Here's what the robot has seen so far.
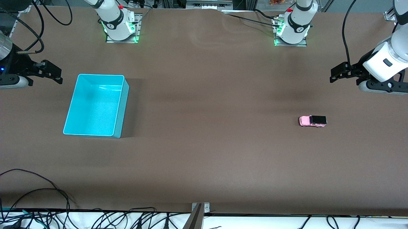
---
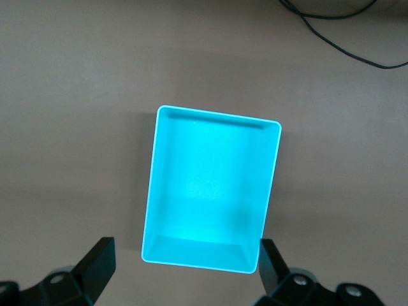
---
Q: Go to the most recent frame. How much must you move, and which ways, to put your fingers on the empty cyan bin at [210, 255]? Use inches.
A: 1.0 inches to the right, 8.1 inches down and 14.0 inches forward in the hand's frame.
